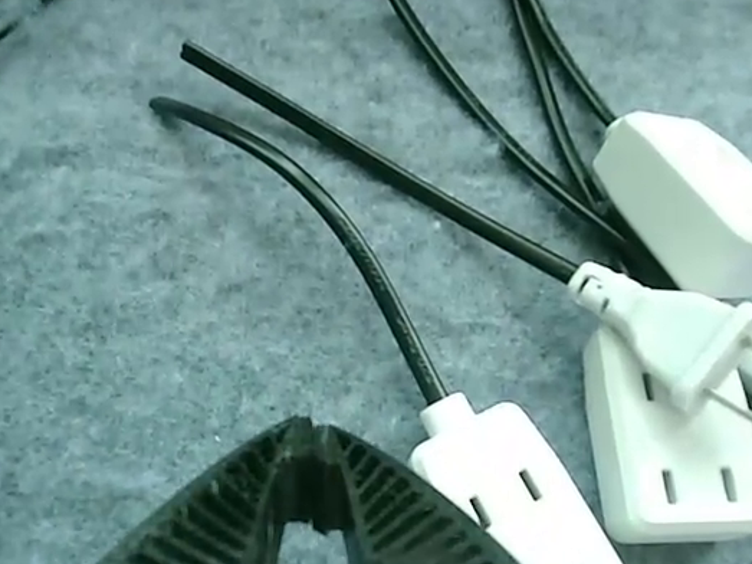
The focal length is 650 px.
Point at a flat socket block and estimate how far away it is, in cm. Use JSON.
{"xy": [676, 471], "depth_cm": 13.9}
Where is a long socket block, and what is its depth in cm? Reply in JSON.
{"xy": [525, 517], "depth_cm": 13.5}
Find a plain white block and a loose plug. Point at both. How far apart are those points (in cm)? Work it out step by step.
Plain white block: at (718, 197), depth ~ 14.5 cm
Loose plug: at (676, 335), depth ~ 13.6 cm
Offset across the image ~ 3.4 cm
Depth offset = 14.5 - 13.6 = 0.9 cm
Straight-line distance = sqrt(offset across the image**2 + depth offset**2) = sqrt(3.4**2 + 0.9**2) = 3.5 cm
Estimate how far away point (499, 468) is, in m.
0.139
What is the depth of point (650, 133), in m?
0.162
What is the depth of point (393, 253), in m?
0.179
